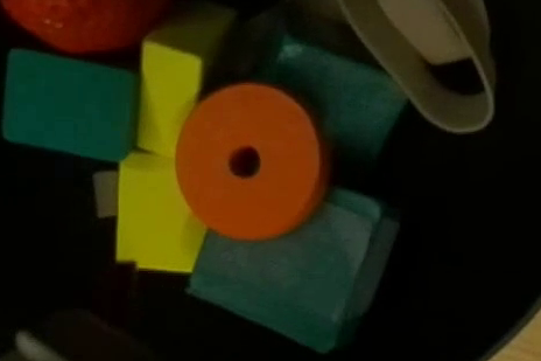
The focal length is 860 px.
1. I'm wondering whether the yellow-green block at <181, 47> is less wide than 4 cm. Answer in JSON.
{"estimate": true}
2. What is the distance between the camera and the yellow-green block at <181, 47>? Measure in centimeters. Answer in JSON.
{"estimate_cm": 20.5}
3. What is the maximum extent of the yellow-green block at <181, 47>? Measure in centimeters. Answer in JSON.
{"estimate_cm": 4.0}
